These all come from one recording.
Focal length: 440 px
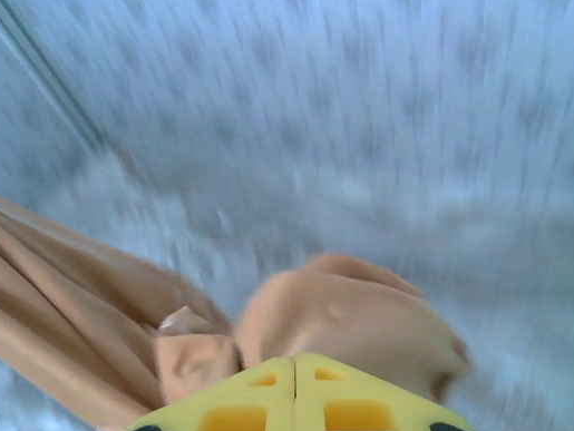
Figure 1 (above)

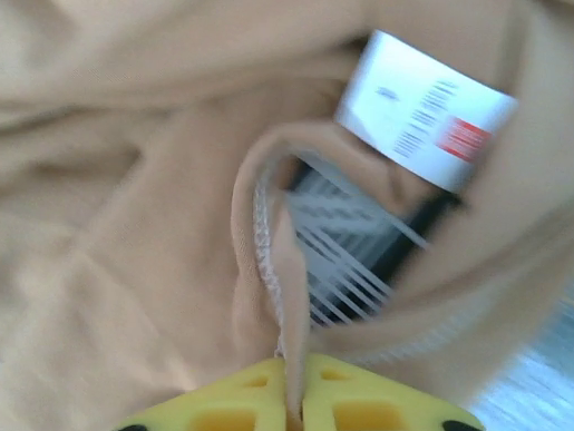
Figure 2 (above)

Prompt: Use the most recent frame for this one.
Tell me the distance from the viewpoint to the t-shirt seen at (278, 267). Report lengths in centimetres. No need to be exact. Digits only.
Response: 11

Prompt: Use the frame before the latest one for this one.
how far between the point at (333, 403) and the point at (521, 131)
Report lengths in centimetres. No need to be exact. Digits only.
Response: 45

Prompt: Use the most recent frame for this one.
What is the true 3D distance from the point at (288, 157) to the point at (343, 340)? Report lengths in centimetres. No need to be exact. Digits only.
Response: 5

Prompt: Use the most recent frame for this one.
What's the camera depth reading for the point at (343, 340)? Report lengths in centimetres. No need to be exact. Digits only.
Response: 12

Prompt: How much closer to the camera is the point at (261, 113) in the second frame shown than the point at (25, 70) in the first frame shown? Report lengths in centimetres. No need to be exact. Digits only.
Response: 58

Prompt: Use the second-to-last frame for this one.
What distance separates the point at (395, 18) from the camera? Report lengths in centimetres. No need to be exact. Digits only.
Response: 41

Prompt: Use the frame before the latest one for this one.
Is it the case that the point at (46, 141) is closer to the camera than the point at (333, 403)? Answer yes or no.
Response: No

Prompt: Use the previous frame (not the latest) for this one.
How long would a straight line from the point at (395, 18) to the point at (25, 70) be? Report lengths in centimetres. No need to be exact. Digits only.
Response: 61

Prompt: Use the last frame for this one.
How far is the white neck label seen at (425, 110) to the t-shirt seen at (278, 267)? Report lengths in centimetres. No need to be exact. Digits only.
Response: 5

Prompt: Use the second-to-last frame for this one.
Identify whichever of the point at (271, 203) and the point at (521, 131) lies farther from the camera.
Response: point at (271, 203)

